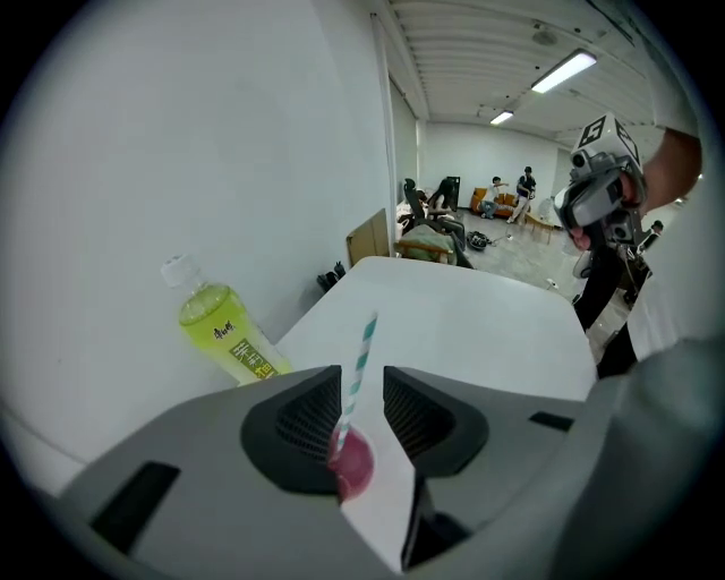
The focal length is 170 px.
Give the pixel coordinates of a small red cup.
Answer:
[352,462]

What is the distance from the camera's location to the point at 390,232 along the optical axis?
147.4cm

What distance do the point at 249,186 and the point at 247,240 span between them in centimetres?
12.1

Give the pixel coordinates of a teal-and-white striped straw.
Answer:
(365, 348)

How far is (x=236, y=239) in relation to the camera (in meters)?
0.30

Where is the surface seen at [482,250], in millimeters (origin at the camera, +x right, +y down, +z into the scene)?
(1959, -607, 2443)

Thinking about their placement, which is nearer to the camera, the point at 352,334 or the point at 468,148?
the point at 352,334

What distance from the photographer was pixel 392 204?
54.29 inches

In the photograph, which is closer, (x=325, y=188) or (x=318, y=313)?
(x=318, y=313)

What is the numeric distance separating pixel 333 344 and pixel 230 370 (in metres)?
0.15

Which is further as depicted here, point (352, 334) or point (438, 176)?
point (438, 176)

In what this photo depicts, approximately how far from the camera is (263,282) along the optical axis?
1.270 feet

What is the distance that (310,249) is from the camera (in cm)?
54.2

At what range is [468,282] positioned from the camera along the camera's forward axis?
36.5 cm

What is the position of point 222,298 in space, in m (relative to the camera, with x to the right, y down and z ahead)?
(-0.114, 0.009, 0.117)

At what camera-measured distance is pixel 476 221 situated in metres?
3.49

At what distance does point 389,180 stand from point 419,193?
3252 mm

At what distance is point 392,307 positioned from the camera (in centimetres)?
32.2

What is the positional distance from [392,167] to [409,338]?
1.41m
